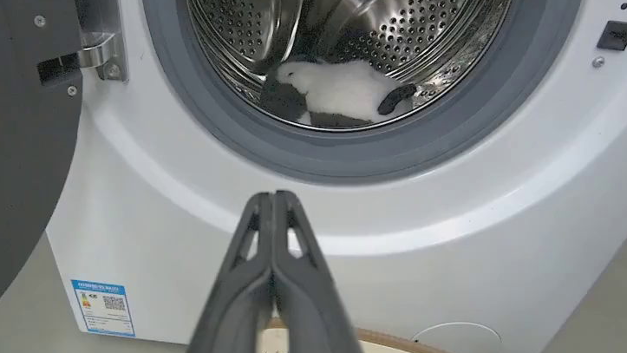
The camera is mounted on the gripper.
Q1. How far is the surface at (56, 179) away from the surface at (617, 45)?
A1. 46cm

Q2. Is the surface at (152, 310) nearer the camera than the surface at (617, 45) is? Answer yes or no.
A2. no

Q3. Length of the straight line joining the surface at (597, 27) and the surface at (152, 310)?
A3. 54cm

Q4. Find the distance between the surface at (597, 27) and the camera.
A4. 34cm

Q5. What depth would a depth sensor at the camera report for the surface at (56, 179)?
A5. 33cm

